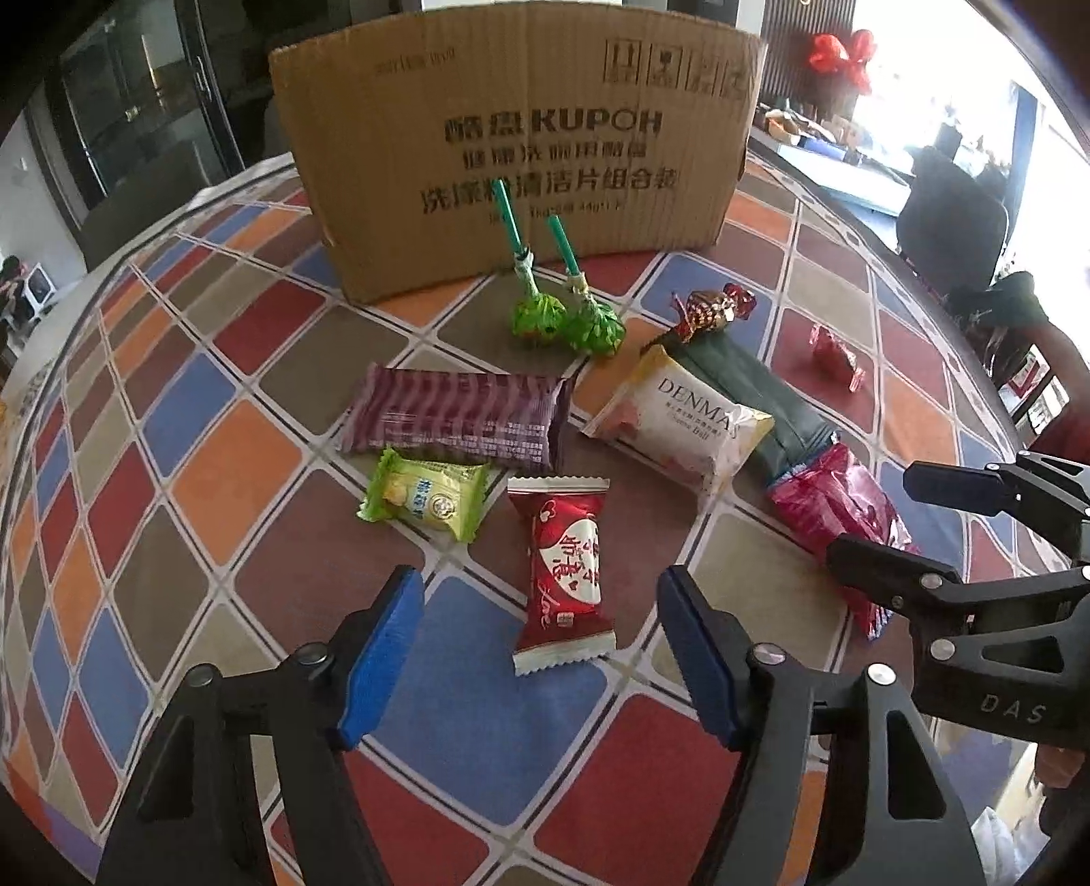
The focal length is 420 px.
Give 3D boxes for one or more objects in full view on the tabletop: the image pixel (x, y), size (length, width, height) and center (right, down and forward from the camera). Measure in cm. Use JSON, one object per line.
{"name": "red candy packet", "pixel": [565, 623], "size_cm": [6.2, 3.3, 2.0], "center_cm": [0.5, 4.1, 12.9]}
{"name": "beige snack packet", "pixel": [702, 437], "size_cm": [5.7, 4.1, 2.9], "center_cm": [5.1, -0.6, 15.1]}
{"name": "yellow green candy packet", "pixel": [451, 497], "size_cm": [4.2, 2.7, 1.6], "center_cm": [-4.3, 1.9, 14.5]}
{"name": "green wrapped lollipop", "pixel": [595, 328], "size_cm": [3.8, 1.9, 4.7], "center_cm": [1.6, -5.5, 17.0]}
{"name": "green wrapped lollipop", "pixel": [539, 317], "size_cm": [4.6, 2.1, 6.5], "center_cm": [-1.1, -7.1, 16.9]}

